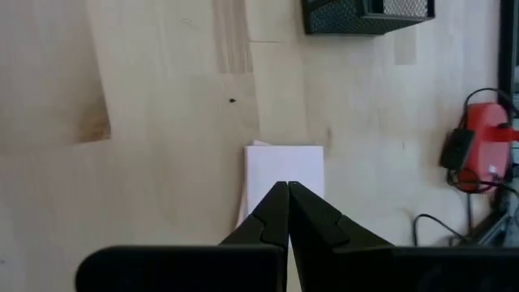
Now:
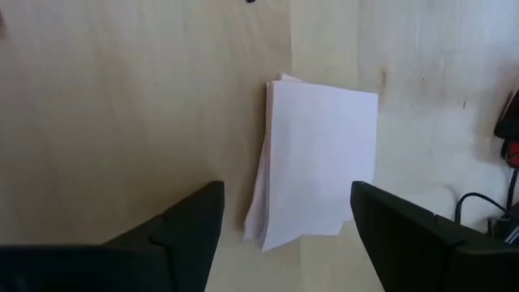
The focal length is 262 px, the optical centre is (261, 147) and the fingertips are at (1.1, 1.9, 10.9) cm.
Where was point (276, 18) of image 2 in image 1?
[248, 109]
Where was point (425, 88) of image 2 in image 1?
[366, 137]
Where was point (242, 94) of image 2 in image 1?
[230, 155]
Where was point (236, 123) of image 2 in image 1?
[226, 172]
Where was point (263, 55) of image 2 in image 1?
[241, 131]
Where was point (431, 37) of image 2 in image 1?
[364, 102]
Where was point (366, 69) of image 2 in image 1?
[315, 130]
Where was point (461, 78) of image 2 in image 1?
[395, 125]
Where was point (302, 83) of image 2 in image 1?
[266, 145]
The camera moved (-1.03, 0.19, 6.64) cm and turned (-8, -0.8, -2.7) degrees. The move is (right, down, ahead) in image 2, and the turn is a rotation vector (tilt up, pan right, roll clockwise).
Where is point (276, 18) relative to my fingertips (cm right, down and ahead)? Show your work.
In image 1: (248, 109)
Lens distortion: small
Without the rotation = (248, 109) rotated by (8, 0.8, 2.7) degrees = (254, 70)
Shift in y = 70 - 18 = 52 px
Pixels from centre = 70 - 147 = -77 px
Depth = (focal length · move down - pixels from centre · move ahead) / shift = (262 · 0.19 - (-77) · 6.64) / 52 = (49.78 - (-511.28)) / 52 = 561.06 / 52 = 10.8 cm
Right of the camera = (x - centre x) · depth / focal length = (276 - 261) · 10.8 / 262 = 0.6 cm
Down from the camera = (y - centre y) · depth / focal length = (18 - 147) · 10.8 / 262 = -5.3 cm
Offset = (right, down, depth) - fingertips = (0.6, -5.3, 10.8) - (1.1, 1.9, 10.9) = (-0.5, -7.2, -0.1) cm
Between the fingers? no
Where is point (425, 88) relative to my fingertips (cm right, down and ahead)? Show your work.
In image 1: (366, 137)
Lens distortion: small
Without the rotation = (366, 137) rotated by (8, 0.8, 2.7) degrees = (373, 105)
Shift in x = 373 - 425 = -52 px
Pixels from centre = 373 - 261 = 112 px
Depth = (focal length · move right - pixels from centre · move ahead) / shift = (262 · (-1.03) - 112 · 6.64) / (-52) = (-269.86 - 743.68) / (-52) = -1013.54 / (-52) = 19.5 cm
Right of the camera ≈ 12.4 cm
Down from the camera ≈ -4.4 cm
Offset = (right, down, depth) - fingertips = (12.4, -4.4, 19.5) - (1.1, 1.9, 10.9) = (11.3, -6.3, 8.6) cm
Between the fingers? no
